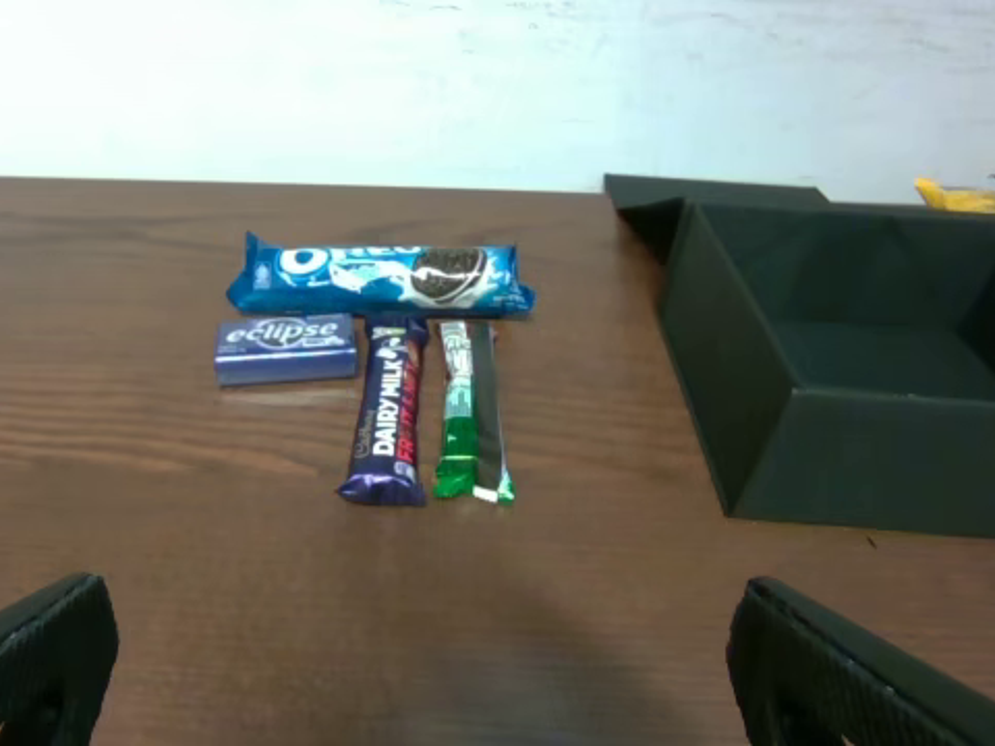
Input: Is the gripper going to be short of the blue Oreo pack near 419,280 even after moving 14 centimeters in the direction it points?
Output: Yep.
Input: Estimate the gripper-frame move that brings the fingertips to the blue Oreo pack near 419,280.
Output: 0.1 centimeters to the right, then 5.7 centimeters down, then 32.2 centimeters forward.
